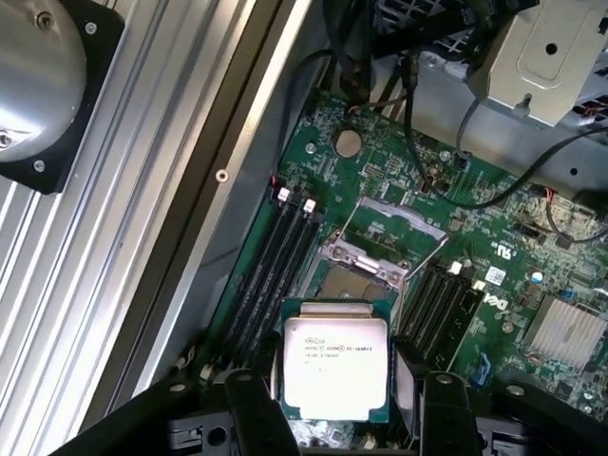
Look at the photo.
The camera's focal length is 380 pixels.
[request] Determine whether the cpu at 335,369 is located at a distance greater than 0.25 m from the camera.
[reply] no
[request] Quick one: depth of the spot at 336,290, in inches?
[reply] 11 in
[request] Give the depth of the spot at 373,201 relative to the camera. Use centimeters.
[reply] 23 cm
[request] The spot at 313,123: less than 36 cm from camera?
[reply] yes
